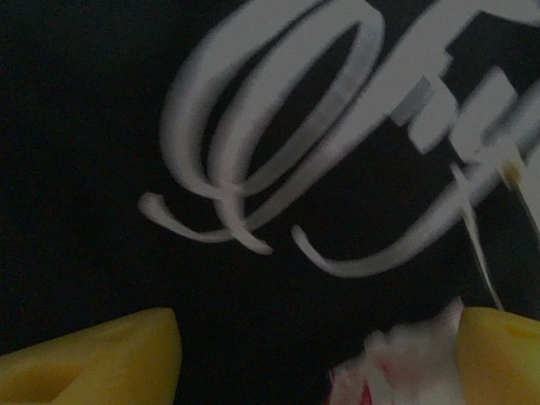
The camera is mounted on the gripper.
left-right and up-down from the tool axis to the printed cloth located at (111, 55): Left: 1.5 inches, then up: 2.1 inches
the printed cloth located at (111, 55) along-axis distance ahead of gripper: 0.5 inches
